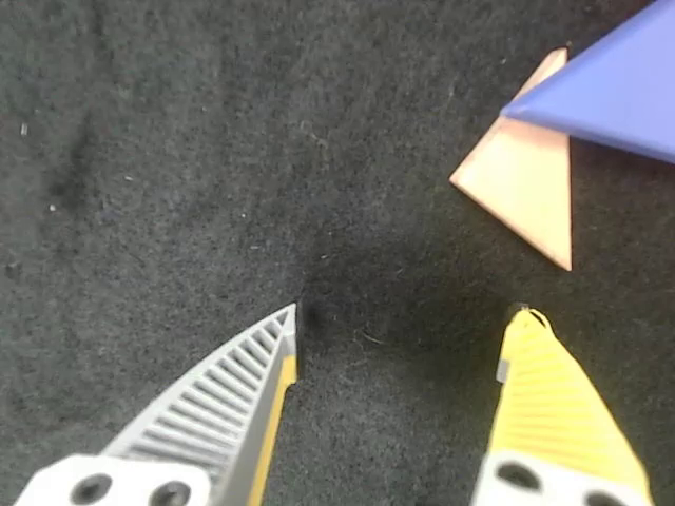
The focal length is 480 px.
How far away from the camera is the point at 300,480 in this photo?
5.74 inches

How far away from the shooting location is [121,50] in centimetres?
11.1

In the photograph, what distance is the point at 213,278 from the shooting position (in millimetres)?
127

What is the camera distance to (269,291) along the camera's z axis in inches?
5.04

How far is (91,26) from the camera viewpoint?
0.359ft

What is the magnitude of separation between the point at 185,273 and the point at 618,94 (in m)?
0.110

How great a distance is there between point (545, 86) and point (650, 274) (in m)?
0.059

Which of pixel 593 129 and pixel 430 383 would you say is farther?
pixel 430 383

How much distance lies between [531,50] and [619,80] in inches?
0.79

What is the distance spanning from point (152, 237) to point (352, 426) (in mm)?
77

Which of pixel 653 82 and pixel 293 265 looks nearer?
pixel 653 82

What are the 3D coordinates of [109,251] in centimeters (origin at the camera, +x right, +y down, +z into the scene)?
(-6.0, 0.0, 12.6)

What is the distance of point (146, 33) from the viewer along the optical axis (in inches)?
4.31

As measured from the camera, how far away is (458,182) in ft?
0.372

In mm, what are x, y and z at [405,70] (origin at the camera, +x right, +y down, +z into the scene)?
(16, -42, 110)

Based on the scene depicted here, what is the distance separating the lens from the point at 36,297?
5.13 inches

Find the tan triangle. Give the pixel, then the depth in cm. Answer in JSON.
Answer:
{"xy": [526, 194], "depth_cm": 11.2}
